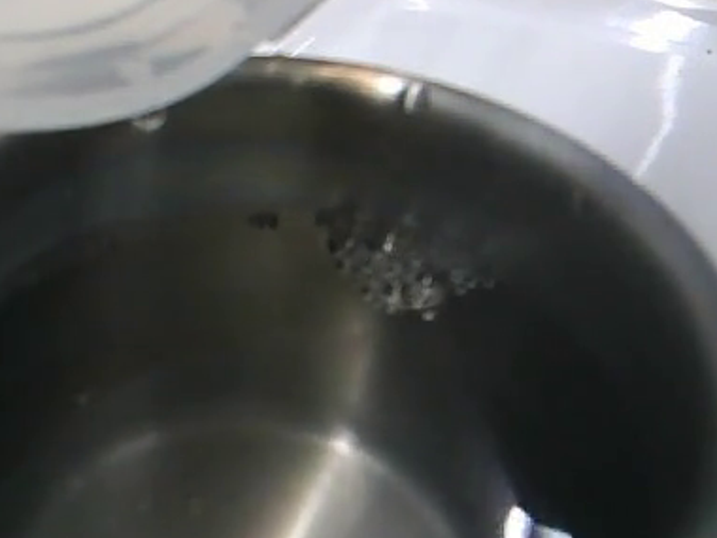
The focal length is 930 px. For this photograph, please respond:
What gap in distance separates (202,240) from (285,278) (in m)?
0.013

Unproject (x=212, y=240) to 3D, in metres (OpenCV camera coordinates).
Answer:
(-0.020, -0.004, 0.126)

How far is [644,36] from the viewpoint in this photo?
347 millimetres

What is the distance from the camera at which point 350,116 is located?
118 mm

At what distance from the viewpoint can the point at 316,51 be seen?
0.325 m

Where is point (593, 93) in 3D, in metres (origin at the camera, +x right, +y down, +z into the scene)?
(0.077, -0.058, 0.315)

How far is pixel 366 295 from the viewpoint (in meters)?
0.129

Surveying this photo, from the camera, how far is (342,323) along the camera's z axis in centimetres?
13.2

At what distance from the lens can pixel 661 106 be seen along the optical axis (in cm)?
30.9

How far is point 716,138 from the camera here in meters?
0.295

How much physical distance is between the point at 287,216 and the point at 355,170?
0.038 ft

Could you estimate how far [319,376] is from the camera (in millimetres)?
136

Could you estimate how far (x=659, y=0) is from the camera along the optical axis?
35.8 cm

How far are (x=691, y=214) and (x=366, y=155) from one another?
168 millimetres

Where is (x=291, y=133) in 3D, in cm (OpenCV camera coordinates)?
(-0.9, -1.8, 12.0)

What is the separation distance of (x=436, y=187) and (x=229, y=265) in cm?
3.1

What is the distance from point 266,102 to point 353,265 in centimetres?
2.6
